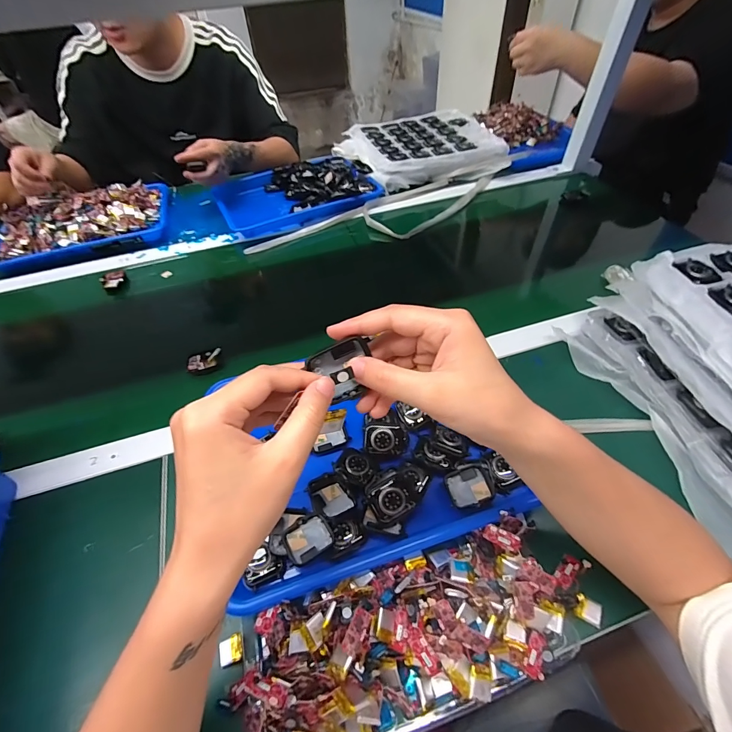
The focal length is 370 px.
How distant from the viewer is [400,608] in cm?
30.7

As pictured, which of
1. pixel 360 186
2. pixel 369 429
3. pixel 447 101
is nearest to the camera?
pixel 369 429

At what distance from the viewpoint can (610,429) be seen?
16.38 inches

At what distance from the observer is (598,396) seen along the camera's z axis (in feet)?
1.445

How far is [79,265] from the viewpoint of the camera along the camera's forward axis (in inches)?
29.42

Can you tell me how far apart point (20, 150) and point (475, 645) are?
106.2cm

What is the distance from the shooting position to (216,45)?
2.796ft

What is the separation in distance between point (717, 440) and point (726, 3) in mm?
955

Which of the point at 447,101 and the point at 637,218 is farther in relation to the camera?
the point at 447,101

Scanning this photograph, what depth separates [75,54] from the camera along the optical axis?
817 mm

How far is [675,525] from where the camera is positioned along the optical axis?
0.260 m

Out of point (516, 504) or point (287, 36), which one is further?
point (287, 36)

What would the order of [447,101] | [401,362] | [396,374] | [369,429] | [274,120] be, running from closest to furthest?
1. [396,374]
2. [401,362]
3. [369,429]
4. [274,120]
5. [447,101]

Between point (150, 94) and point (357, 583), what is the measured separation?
1126 mm

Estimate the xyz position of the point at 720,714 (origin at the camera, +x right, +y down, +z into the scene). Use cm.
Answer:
(21.0, 20.7, 21.8)

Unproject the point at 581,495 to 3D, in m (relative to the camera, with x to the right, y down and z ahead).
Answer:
(0.144, 0.086, 0.245)

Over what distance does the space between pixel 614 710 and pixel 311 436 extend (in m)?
0.560

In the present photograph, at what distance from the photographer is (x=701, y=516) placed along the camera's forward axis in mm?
355

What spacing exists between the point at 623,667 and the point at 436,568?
342 mm

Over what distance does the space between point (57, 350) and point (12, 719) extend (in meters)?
1.341

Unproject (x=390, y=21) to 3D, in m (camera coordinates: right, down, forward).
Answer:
(0.144, -2.046, 2.179)

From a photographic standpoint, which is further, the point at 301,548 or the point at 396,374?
the point at 301,548

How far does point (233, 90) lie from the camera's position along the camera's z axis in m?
0.896
